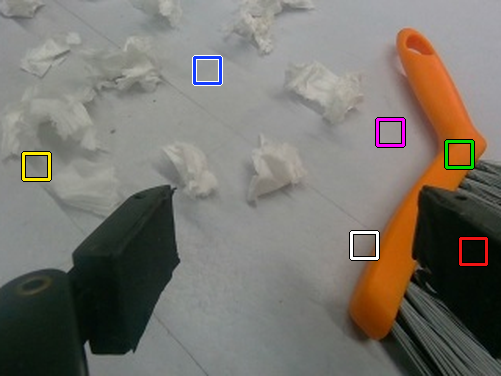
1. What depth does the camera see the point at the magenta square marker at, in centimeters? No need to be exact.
I'd estimate 19 cm.
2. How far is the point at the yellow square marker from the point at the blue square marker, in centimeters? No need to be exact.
Around 11 cm.
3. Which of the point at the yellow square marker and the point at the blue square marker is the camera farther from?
Probably the point at the blue square marker.
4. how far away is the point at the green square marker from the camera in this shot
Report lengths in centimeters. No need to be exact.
Maybe 17 cm.
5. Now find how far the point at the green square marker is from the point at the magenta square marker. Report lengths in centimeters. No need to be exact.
Around 4 cm.
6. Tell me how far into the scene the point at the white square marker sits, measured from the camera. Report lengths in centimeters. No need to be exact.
Around 15 cm.
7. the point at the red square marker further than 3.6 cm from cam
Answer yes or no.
Yes.
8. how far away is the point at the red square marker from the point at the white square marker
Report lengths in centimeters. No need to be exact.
Roughly 8 cm in a straight line.
